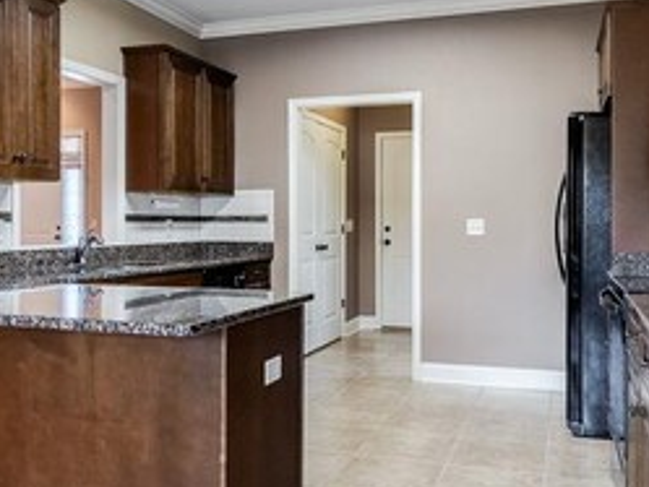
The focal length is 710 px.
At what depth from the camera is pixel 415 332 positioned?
541 centimetres

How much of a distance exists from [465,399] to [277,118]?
8.73 ft

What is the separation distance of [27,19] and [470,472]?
3.14 metres

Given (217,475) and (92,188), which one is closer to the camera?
(217,475)

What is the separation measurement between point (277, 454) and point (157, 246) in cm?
323

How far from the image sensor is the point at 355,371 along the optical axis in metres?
5.71

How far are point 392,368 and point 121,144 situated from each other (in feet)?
8.95

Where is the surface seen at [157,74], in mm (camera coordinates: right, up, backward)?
(-1153, 1175, -4909)

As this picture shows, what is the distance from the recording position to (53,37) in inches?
148

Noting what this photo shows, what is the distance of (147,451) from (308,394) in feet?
9.44

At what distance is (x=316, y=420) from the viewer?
4.34m

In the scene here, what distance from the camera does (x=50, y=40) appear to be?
148 inches

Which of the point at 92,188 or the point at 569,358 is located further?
the point at 92,188

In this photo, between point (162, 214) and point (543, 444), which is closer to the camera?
point (543, 444)

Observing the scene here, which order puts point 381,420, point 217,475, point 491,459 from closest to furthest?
1. point 217,475
2. point 491,459
3. point 381,420

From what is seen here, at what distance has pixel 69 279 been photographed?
163 inches

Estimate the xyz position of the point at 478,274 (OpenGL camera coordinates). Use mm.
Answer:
(1131, -226, -5240)

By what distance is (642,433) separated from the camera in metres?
2.20

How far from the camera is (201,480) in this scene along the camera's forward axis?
81.7 inches

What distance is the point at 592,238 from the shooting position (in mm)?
3967

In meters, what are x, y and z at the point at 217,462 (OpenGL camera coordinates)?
(-0.30, -0.62, -2.06)

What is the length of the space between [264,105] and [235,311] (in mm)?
3976

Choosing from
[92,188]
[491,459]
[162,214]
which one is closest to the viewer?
[491,459]
